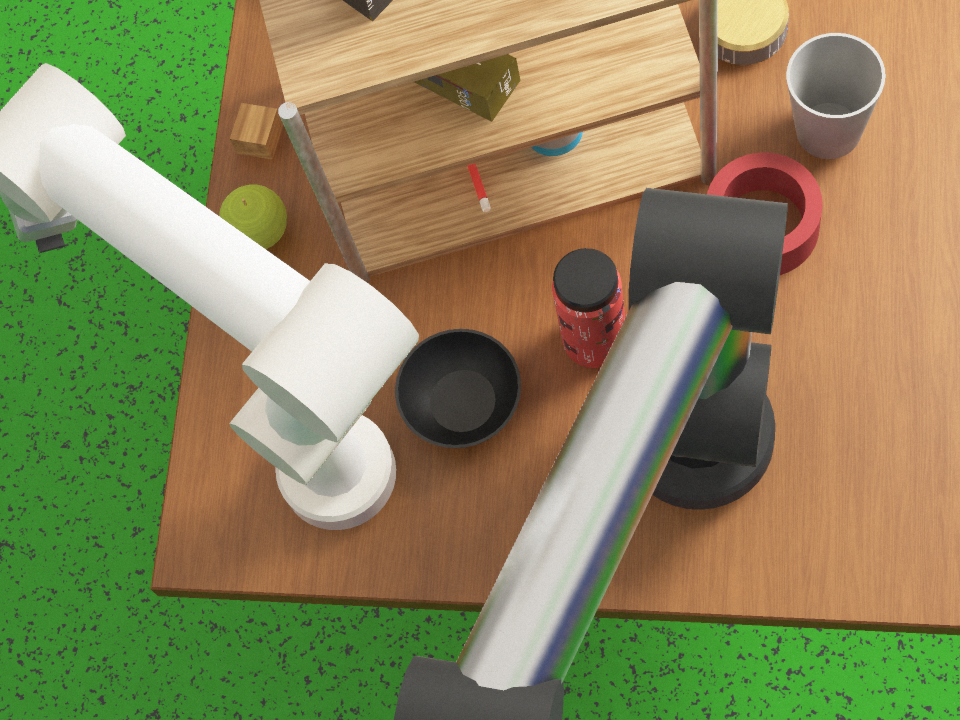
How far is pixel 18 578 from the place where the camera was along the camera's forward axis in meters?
2.345

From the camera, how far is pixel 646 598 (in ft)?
5.260

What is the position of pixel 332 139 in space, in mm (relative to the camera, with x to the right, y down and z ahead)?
(-131, -196, 1611)

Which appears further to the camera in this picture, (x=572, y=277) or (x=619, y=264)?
(x=619, y=264)

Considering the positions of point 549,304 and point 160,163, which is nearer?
point 549,304

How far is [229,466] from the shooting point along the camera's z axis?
169.5 centimetres

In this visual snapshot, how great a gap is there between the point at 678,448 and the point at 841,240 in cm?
31.0

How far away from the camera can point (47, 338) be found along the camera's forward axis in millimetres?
2466

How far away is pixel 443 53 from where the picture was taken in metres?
1.444

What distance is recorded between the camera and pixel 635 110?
5.209ft

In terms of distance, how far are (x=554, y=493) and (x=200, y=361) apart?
486mm

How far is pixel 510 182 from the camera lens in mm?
1755

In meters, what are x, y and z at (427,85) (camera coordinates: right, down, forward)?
(-0.047, -0.243, 1.610)

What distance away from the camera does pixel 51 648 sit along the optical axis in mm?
2306

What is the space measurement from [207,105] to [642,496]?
1362 millimetres

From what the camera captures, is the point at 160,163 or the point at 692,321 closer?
the point at 692,321

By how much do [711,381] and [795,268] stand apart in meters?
0.259
